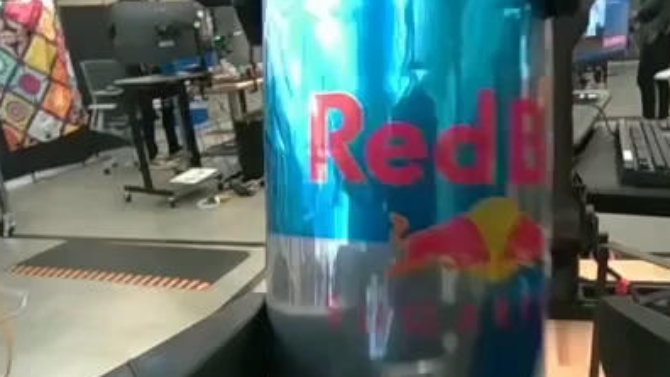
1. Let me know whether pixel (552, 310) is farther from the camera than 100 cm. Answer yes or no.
No
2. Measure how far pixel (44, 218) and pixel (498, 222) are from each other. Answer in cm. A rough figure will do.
Roughly 475 cm
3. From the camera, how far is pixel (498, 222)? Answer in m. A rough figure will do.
Roughly 0.08 m
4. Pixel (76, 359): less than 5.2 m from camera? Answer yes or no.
Yes
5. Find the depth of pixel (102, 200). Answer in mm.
Roughly 4596 mm
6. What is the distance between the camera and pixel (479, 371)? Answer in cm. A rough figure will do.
Roughly 8 cm
